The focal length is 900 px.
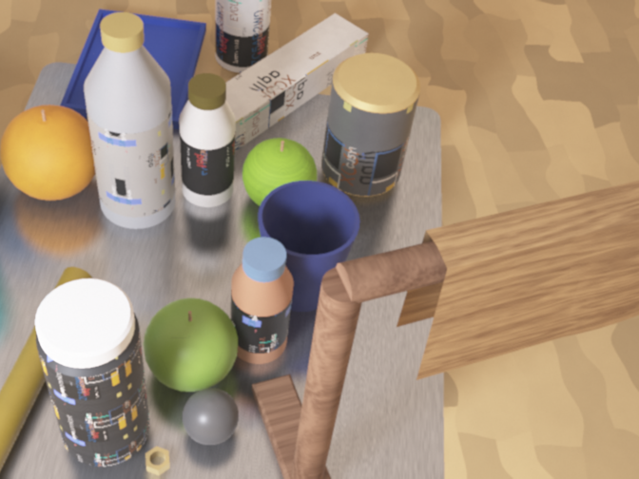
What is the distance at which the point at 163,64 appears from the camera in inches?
35.40

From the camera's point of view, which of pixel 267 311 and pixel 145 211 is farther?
pixel 145 211

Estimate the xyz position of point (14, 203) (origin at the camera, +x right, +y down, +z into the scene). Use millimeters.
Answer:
(-261, -31, 772)

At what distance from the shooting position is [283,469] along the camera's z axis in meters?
0.630

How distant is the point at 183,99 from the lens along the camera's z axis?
85.9 cm

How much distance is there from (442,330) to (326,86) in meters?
0.454

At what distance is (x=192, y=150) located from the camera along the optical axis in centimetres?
73.9

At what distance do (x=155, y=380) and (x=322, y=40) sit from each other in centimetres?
39.2

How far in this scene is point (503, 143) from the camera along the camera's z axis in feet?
2.874

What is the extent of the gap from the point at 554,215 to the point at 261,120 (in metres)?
0.411

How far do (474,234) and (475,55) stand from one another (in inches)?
20.99

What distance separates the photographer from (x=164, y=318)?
642mm

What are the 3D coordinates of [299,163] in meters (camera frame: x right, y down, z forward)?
(-0.017, -0.063, 0.756)

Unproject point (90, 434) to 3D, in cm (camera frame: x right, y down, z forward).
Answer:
(-14.9, 12.7, 58.7)

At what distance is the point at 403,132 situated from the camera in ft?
2.504

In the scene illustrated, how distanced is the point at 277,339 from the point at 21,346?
0.640ft

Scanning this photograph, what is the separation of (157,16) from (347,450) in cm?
51.1

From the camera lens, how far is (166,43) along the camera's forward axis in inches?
36.22

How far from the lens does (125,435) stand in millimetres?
603
